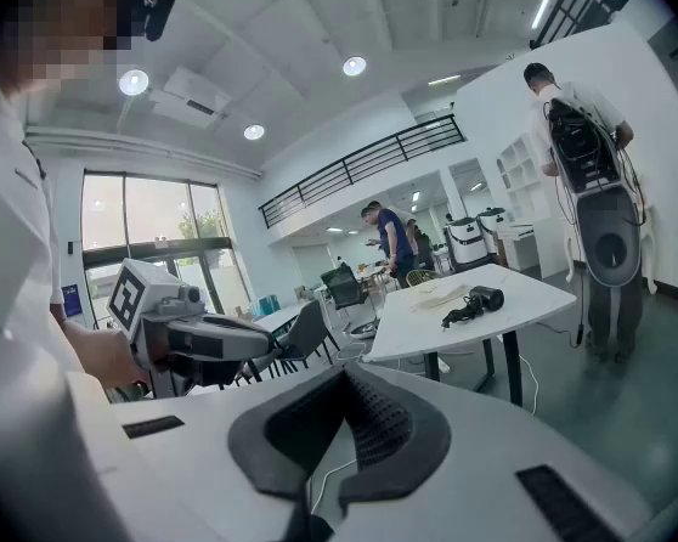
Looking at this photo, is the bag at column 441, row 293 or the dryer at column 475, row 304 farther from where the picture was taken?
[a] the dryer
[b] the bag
b
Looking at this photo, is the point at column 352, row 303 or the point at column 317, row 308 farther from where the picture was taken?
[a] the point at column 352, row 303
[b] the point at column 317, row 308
a
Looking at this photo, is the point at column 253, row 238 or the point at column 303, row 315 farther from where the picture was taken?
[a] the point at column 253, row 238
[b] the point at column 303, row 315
a
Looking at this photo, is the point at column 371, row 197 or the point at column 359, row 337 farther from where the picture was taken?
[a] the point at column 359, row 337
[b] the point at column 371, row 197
b
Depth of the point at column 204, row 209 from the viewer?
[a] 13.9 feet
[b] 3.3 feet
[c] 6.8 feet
a
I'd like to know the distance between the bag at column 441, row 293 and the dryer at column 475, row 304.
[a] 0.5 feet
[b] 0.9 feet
b
